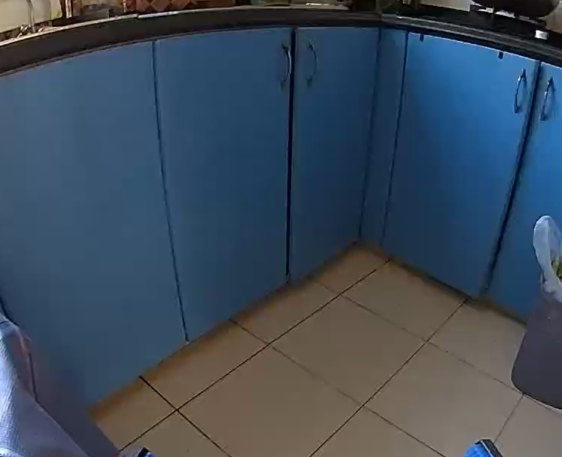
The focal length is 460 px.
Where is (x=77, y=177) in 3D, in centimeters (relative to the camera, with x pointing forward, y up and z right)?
(73.3, 10.0, -34.6)

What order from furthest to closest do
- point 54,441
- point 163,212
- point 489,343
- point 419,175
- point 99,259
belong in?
point 419,175, point 489,343, point 163,212, point 99,259, point 54,441

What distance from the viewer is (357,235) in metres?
1.509

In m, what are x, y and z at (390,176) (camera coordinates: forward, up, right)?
(1.361, 0.164, 0.327)

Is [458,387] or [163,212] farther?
[458,387]

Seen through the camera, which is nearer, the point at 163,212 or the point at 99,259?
the point at 99,259

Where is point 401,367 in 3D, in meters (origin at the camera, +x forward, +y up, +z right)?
(1.072, -0.338, 0.301)

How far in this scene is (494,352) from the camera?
43.90 inches

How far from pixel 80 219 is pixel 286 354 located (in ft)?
1.998

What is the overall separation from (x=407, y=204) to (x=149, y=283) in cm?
79.7

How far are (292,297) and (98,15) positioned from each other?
3.167 feet

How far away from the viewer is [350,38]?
112.1 cm

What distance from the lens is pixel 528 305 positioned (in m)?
1.159

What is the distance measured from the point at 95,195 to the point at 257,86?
413 millimetres

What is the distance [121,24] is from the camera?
695 mm

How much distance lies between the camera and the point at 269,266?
122.1 centimetres

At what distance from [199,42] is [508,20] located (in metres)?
0.933

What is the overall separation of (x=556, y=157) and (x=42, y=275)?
114.5 centimetres

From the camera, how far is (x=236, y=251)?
1.108 m

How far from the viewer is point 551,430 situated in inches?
34.32

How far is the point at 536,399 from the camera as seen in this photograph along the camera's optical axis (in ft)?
3.149

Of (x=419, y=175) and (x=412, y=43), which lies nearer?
(x=412, y=43)

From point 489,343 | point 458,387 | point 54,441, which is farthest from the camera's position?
point 489,343
